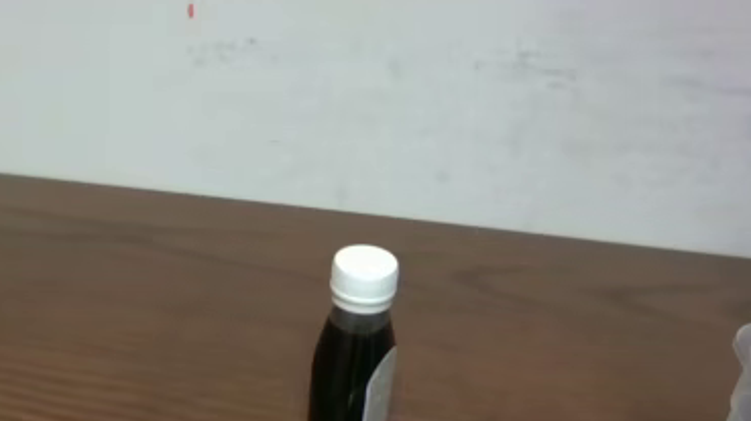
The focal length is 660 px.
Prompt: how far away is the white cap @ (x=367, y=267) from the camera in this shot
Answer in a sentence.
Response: In camera coordinates, the white cap @ (x=367, y=267) has a depth of 294 millimeters.

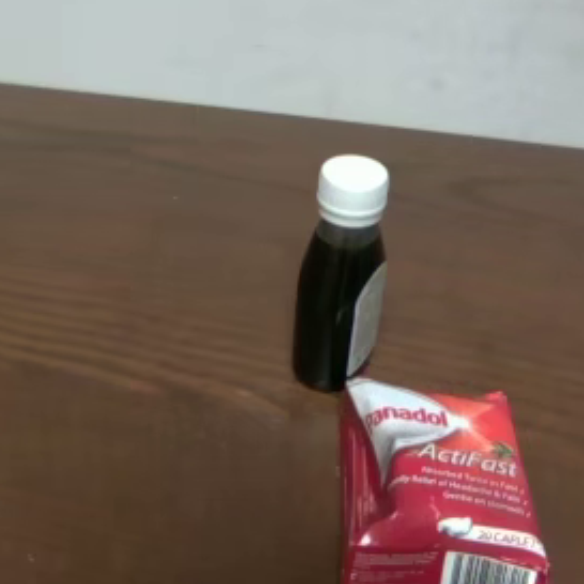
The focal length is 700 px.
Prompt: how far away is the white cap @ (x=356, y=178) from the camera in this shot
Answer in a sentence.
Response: In camera coordinates, the white cap @ (x=356, y=178) has a depth of 294 millimeters.

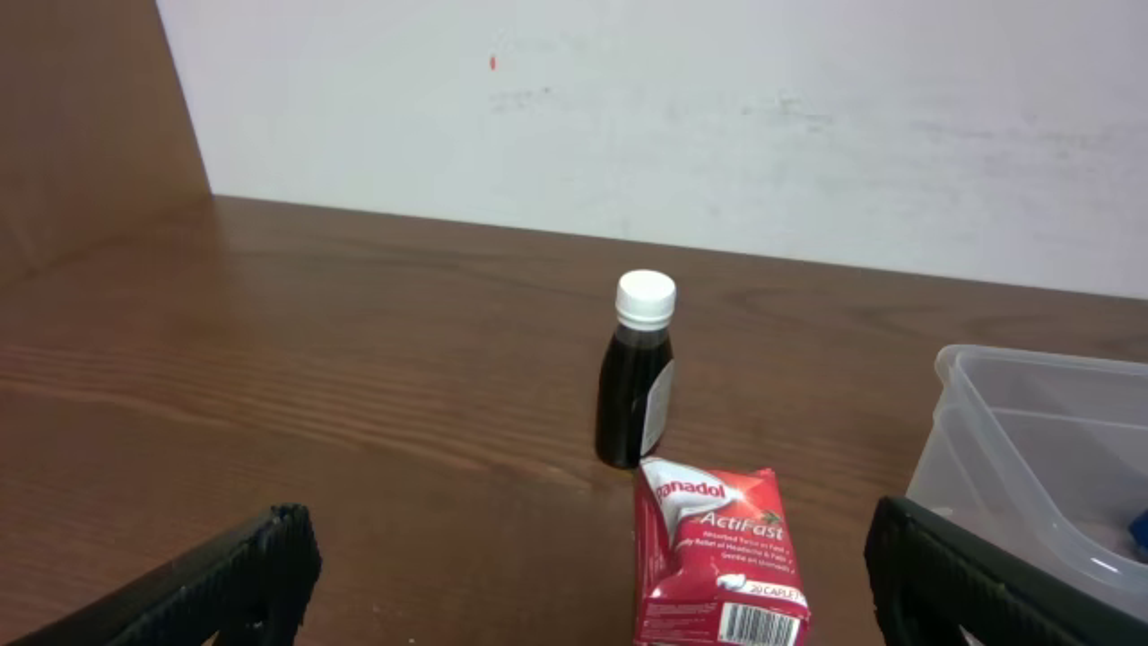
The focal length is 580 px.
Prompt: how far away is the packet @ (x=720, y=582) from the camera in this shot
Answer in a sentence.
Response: In camera coordinates, the packet @ (x=720, y=582) has a depth of 237 millimeters.

